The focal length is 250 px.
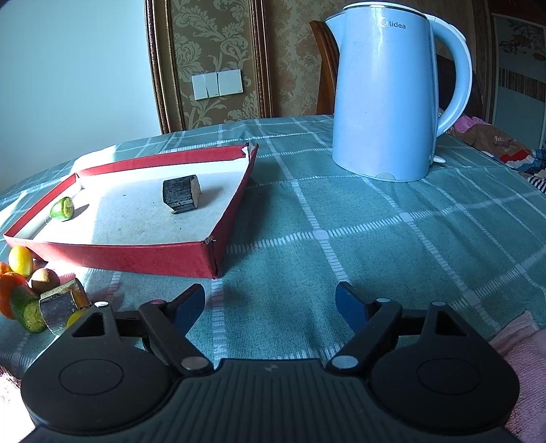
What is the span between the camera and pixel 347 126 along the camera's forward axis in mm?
300

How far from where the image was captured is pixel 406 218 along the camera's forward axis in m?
0.23

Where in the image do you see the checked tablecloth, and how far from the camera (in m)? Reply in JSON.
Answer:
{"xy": [375, 238], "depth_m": 0.206}

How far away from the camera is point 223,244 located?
195 millimetres

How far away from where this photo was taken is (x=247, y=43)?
73.0cm

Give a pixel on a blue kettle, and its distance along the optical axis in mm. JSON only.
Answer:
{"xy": [385, 95], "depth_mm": 249}

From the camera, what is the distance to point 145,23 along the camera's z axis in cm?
54.3

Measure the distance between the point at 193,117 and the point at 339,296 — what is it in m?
0.84

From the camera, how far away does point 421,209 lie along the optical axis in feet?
0.77

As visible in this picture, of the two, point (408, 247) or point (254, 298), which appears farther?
point (408, 247)

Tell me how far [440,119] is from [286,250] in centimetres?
29.4

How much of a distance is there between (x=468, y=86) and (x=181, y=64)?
0.80 metres

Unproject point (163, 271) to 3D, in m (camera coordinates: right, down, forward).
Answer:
(-0.080, 0.033, 0.176)

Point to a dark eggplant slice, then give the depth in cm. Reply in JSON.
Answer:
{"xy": [180, 194], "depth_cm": 23.6}

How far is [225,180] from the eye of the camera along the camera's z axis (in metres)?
0.30

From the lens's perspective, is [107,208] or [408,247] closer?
[408,247]

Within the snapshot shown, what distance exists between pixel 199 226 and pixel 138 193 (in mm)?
135

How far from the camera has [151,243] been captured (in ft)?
0.72

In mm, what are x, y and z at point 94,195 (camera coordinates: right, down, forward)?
(-267, -47, 319)

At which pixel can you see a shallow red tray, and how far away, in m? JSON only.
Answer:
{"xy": [136, 254], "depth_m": 0.165}

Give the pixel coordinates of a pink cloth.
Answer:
[526, 344]

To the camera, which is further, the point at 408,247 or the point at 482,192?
the point at 482,192
